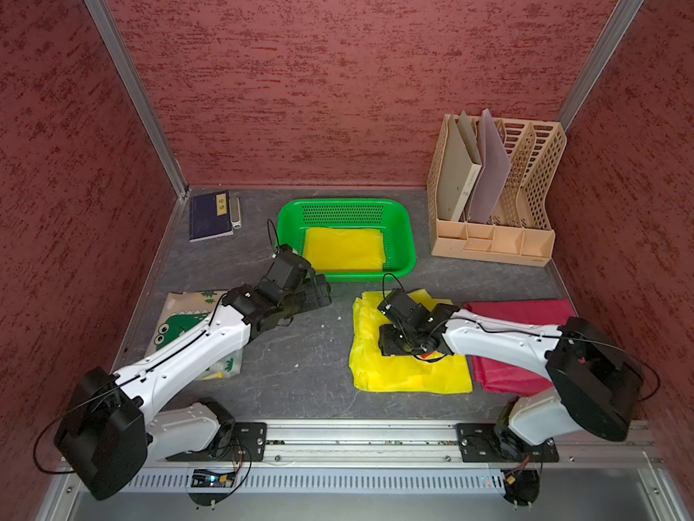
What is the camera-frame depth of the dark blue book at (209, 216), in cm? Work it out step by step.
Physical size ~ 13.1 cm
Edge pixels: (188, 220), (230, 212)
Size in pixels = sqrt((230 - 188)**2 + (220 - 212)**2) = 43 px
Focal length ~ 360 px
Distance = focal length * physical size / size in pixels = 360 * 13.1 / 43 = 109.7 cm
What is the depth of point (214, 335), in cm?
51.3
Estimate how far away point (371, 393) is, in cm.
81.9
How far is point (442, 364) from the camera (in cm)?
85.4
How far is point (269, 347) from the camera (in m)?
0.884
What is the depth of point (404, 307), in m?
0.696
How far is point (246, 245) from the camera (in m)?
1.077
